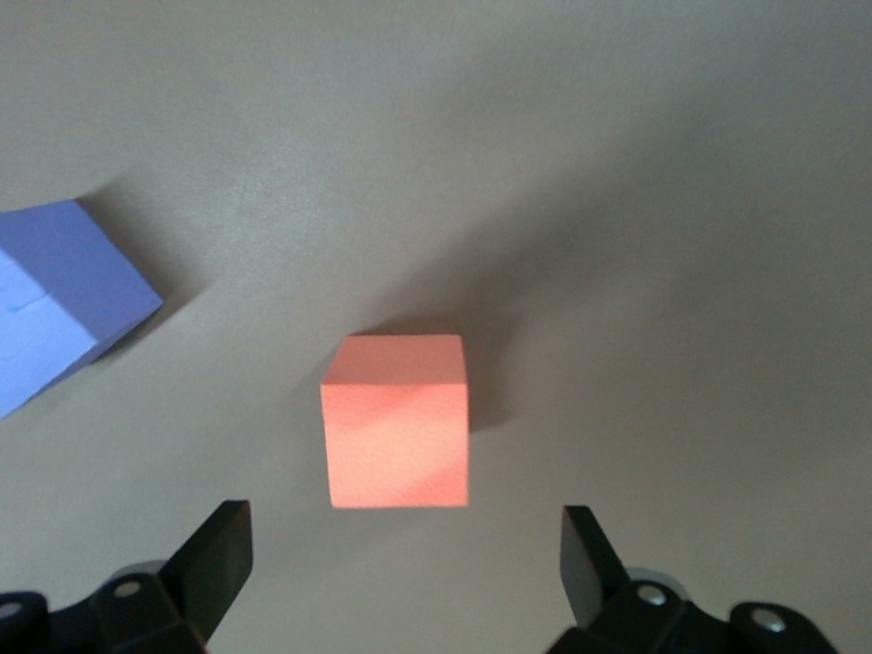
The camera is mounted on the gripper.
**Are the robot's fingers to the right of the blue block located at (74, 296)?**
Yes.

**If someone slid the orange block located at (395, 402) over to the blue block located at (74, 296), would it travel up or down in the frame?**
Up.

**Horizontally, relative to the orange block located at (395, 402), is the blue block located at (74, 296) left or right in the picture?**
Left.

